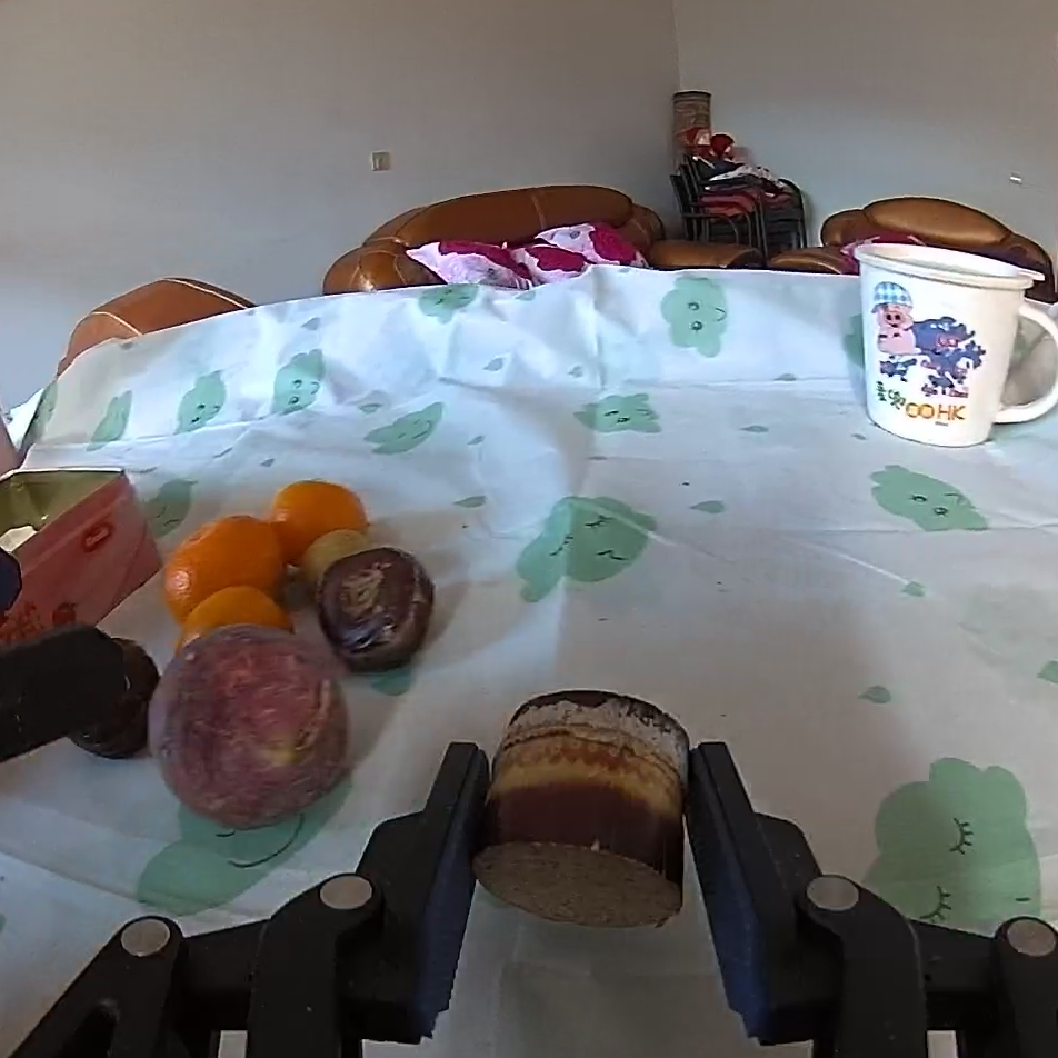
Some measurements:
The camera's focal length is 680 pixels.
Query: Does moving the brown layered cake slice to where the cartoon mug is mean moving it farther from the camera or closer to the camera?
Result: farther
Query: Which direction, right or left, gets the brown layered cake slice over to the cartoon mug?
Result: right
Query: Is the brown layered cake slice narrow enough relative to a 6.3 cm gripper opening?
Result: yes
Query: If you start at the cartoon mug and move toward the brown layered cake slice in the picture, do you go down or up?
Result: down
